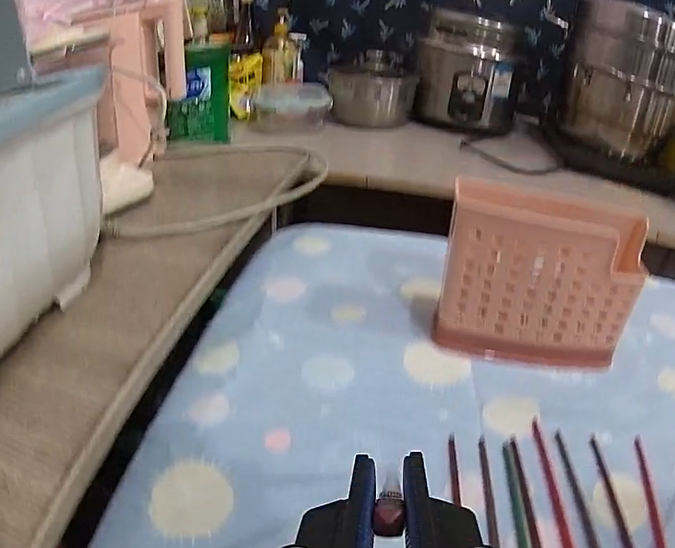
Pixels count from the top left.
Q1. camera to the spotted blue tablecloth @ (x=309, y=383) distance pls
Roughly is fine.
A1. 384 mm

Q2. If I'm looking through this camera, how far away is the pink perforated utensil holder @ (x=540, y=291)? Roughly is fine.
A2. 375 mm

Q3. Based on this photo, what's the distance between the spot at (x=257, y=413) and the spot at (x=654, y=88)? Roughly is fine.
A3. 866 mm

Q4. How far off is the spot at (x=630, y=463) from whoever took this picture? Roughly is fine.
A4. 305 mm

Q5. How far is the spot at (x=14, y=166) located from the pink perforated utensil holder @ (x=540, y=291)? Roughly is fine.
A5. 413 mm

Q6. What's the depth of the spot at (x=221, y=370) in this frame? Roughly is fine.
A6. 393 mm

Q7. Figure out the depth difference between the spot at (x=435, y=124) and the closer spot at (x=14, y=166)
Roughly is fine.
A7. 708 mm

